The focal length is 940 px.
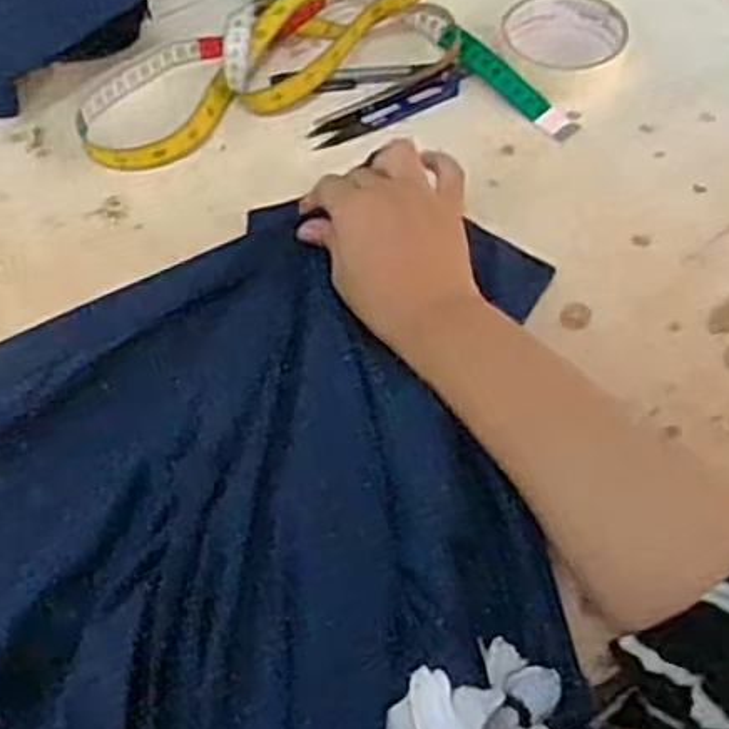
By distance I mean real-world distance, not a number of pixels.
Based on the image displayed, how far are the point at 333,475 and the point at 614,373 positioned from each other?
6.76 inches

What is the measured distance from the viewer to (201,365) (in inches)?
17.82

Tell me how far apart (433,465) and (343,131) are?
0.260 metres

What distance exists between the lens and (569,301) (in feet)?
1.713

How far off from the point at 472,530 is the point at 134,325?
199 millimetres

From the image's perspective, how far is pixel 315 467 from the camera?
0.421 m

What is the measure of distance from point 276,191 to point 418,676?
30.8 centimetres

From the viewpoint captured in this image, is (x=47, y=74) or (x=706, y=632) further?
(x=47, y=74)

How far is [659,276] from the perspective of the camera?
532 mm

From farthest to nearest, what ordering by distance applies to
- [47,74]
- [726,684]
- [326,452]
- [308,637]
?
[47,74] > [326,452] > [308,637] > [726,684]

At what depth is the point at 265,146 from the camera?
23.54 inches

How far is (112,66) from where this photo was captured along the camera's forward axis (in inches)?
25.52

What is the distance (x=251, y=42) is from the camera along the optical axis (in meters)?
0.631

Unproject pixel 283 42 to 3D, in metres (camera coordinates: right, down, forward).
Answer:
(-0.056, -0.223, 0.655)

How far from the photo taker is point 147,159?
23.31 inches

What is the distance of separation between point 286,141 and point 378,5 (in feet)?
0.397

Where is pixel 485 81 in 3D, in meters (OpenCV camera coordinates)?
(0.080, -0.186, 0.622)

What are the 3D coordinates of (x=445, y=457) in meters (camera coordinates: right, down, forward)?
(0.038, 0.044, 0.446)

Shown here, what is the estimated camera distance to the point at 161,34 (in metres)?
0.660

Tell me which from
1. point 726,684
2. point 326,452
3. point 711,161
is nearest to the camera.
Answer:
point 726,684

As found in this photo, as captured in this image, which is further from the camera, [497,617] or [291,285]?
[291,285]

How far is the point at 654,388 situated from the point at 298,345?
0.187m

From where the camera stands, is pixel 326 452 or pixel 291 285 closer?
pixel 326 452
